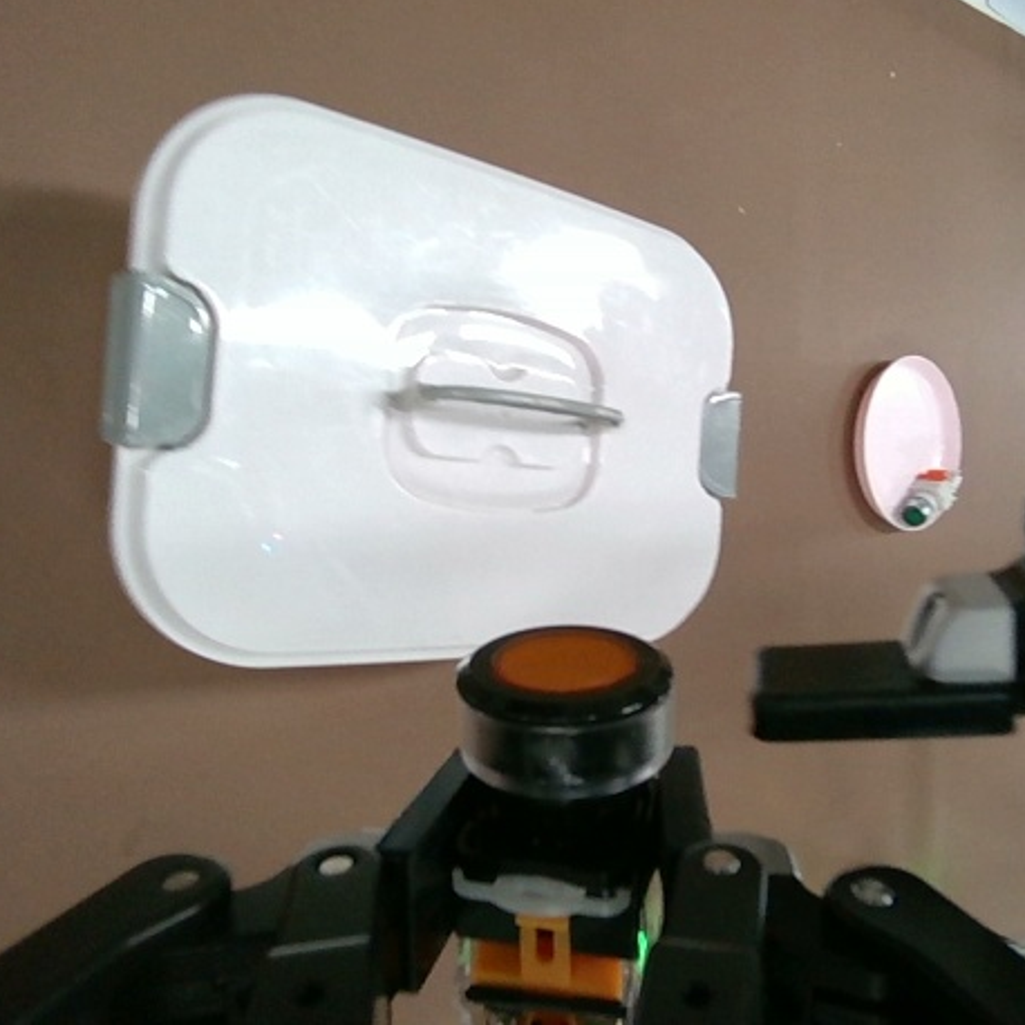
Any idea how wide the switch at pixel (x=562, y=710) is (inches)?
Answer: 1.1 in
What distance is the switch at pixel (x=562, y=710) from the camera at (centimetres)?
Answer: 11.9 cm
